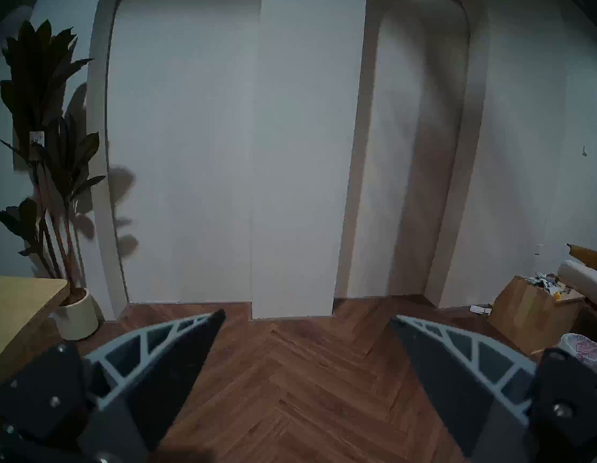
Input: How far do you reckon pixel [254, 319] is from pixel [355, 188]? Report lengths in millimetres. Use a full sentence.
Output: The 3D distance between pixel [254, 319] and pixel [355, 188] comes to 992 mm.
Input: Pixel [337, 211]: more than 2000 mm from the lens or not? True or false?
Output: false
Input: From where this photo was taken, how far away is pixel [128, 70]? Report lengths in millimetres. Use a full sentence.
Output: Pixel [128, 70] is at a depth of 1209 mm.
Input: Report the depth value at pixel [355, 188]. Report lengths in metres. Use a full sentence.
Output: From the viewpoint of this photo, pixel [355, 188] is 1.587 m away.
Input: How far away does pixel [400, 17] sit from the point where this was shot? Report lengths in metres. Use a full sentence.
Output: The estimated depth of pixel [400, 17] from the camera is 1.332 m.
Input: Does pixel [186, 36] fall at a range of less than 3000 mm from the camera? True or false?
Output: true
